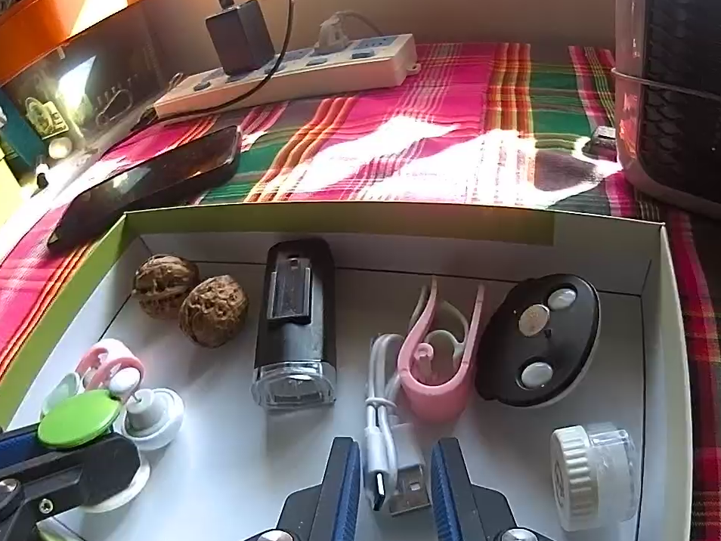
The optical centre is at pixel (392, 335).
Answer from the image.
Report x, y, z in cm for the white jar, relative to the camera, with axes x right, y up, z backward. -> (4.6, -3.3, -9.6)
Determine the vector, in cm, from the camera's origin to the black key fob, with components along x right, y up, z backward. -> (4.3, -0.1, -13.1)
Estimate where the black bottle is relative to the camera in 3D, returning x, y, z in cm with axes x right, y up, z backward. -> (-3.2, 0.5, -15.1)
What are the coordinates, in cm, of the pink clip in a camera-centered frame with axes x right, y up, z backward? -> (1.5, -0.7, -14.4)
